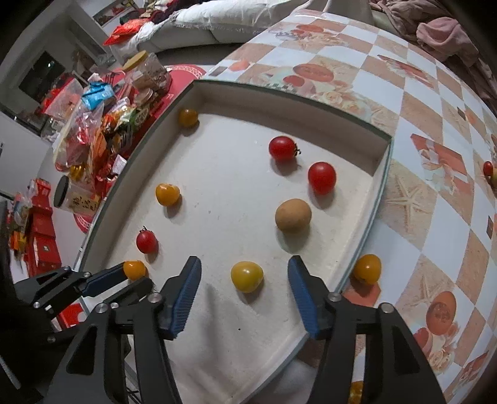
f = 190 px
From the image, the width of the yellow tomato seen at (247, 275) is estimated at 2.1cm.
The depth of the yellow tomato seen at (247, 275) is 12.0cm.
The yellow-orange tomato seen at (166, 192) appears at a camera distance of 15.5cm.
